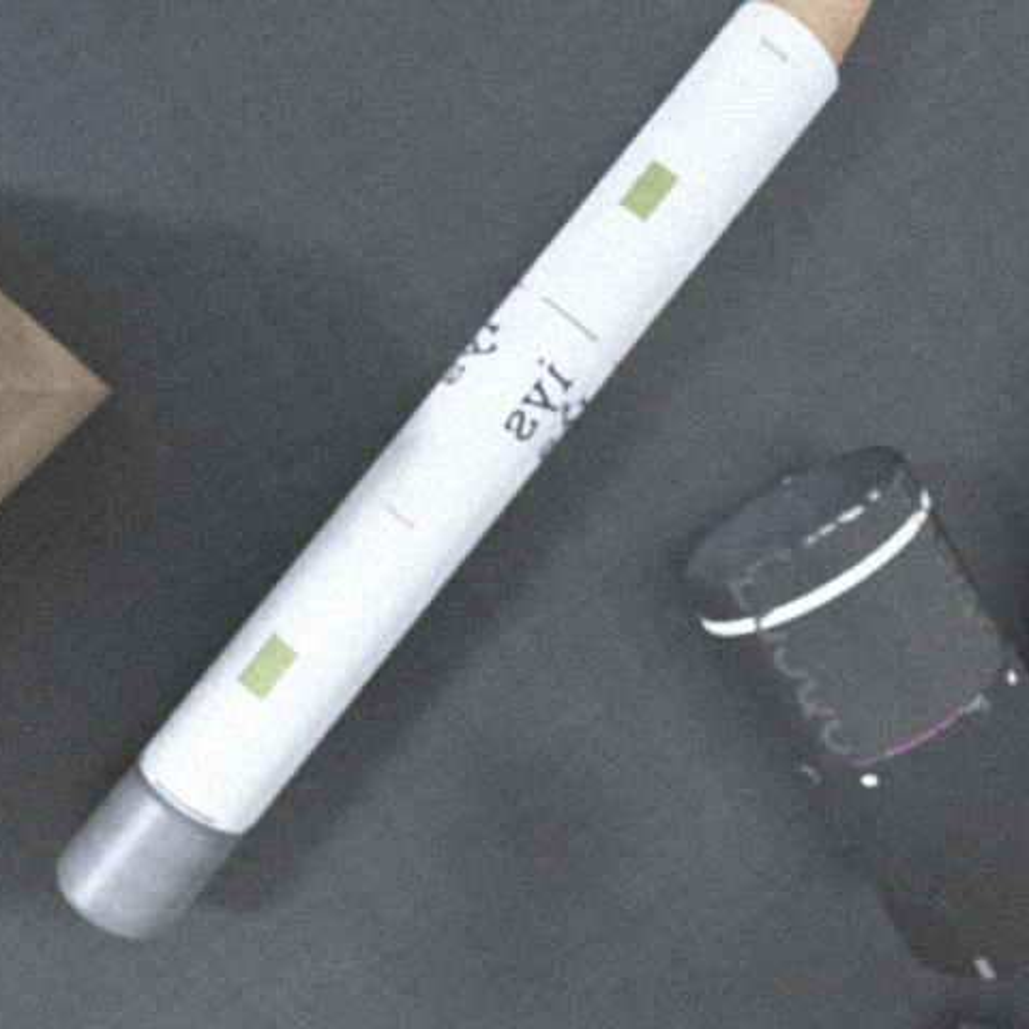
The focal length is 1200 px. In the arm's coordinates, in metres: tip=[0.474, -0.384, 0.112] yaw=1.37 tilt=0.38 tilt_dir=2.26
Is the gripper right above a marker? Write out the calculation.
Marker: pixel (453, 468)
Going straight down, the gripper lands at: (480, 691)
Error right in the image ≈ -0.002 m
Error up in the image ≈ 0.025 m
Image right, in the arm's axes = (cos(yaw), sin(yaw)) = (cos(1.37), sin(1.37)) = (0.199, 0.980)
Image up, in the arm's axes = (-sin(yaw), cos(yaw)) = (-0.980, 0.199)
Move = error right * image right + error up * image up = -0.002 * (0.199, 0.980) + 0.025 * (-0.980, 0.199) = (-0.025, 0.003) m
New position = tip + move = (0.474, -0.384) + (-0.025, 0.003) = (0.449, -0.381) m
Distance to move = sqrt((-0.025)^2 + 0.003^2) = 0.025 m
Lined up (within 0.02 m)? 0.025 >= 0.02, so no
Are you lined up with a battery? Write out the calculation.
Battery: pixel (907, 714)
Going straight down, the gripper lands at: (480, 691)
Error right in the image ≈ 0.038 m
Error up in the image ≈ 0.001 m
Image right, in the arm's axes = (cos(yaw), sin(yaw)) = (cos(1.37), sin(1.37)) = (0.199, 0.980)
Image up, in the arm's axes = (-sin(yaw), cos(yaw)) = (-0.980, 0.199)
Move = error right * image right + error up * image up = 0.038 * (0.199, 0.980) + 0.001 * (-0.980, 0.199) = (0.007, 0.037) m
New position = tip + move = (0.474, -0.384) + (0.007, 0.037) = (0.481, -0.347) m
Distance to move = sqrt(0.007^2 + 0.037^2) = 0.038 m
Lined up (within 0.02 m)? 0.038 >= 0.02, so no
